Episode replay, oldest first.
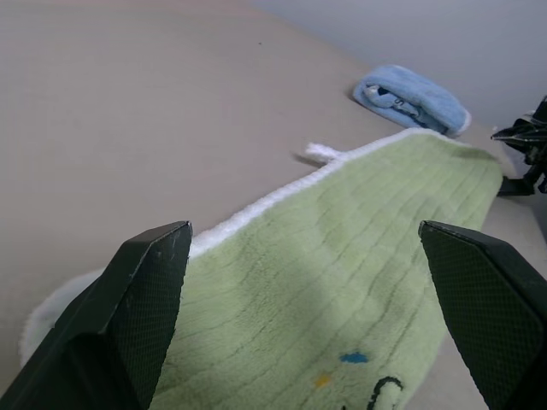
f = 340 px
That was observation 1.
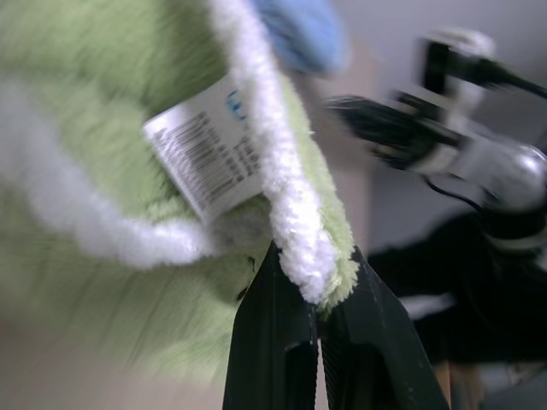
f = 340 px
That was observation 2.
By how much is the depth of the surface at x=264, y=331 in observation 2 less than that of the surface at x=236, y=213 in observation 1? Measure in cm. 13.8
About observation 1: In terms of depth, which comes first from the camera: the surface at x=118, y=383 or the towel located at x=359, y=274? surface at x=118, y=383
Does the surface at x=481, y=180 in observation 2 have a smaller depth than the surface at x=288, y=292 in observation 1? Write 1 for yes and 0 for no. 0
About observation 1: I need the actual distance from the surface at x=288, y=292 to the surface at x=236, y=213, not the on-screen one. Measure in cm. 5.8
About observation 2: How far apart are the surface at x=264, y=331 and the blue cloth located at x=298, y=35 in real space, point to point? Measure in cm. 39.6
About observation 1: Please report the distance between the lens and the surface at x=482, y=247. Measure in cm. 7.4
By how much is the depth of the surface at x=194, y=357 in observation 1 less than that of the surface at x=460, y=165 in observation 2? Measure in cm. 20.7
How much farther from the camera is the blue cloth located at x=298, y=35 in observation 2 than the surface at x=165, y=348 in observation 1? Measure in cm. 30.9
